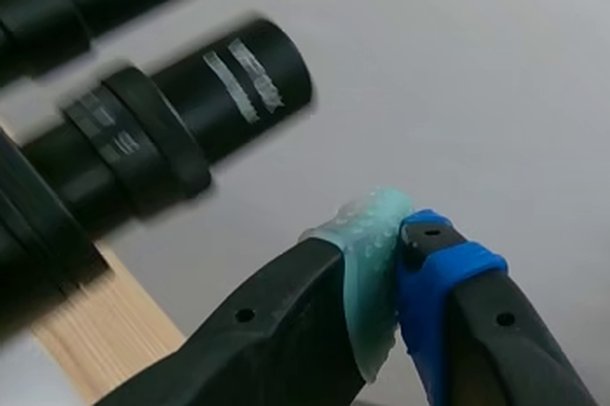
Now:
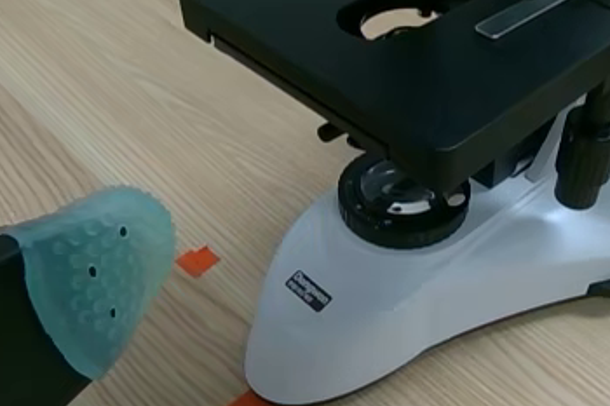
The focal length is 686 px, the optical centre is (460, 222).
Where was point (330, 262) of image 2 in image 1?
out of view
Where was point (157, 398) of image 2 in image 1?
out of view
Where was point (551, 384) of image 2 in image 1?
out of view
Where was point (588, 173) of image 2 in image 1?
out of view
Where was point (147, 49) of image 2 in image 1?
out of view
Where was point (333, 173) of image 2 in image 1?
out of view
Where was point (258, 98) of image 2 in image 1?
out of view
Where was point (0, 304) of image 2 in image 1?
on the gripper
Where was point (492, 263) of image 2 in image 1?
out of view
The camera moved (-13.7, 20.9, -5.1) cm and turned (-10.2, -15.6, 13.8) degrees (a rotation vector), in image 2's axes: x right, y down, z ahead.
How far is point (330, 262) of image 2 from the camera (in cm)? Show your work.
Match in image 1: out of view, so can't triangulate
Depth ≈ 33.0 cm
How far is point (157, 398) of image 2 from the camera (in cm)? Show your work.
Match in image 1: out of view, so can't triangulate
Depth ≈ 34.1 cm
